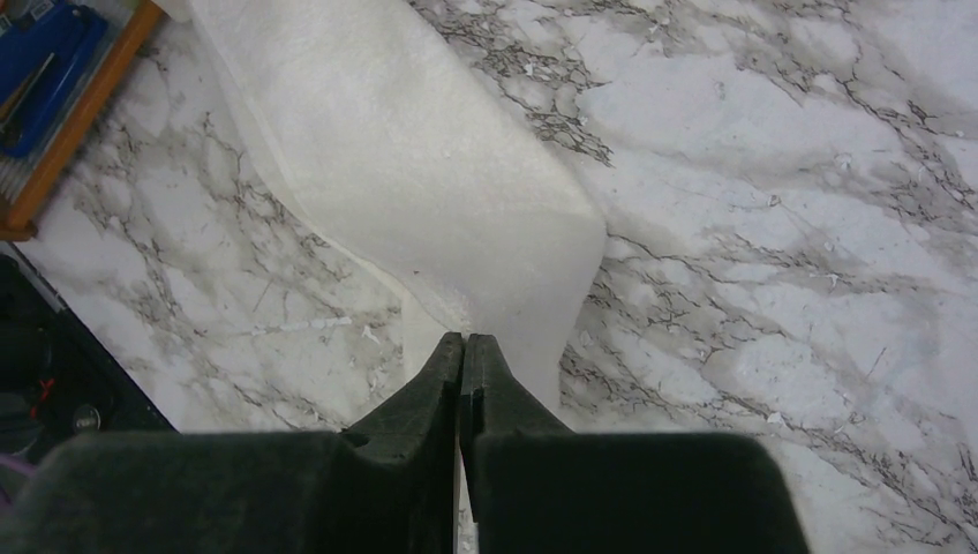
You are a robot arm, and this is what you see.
How far should you strafe to line up with the cream-white terry cloth towel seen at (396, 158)? Roughly is fine. Use a full sentence.
The off-center distance of the cream-white terry cloth towel from the gripper centerline is 2 inches to the left.
How far is the cream-white terry cloth towel in front of your fingers, counting only the gripper's forward direction? Roughly is fine. Use a full sentence.
The gripper's remaining advance to be level with the cream-white terry cloth towel is 8 inches.
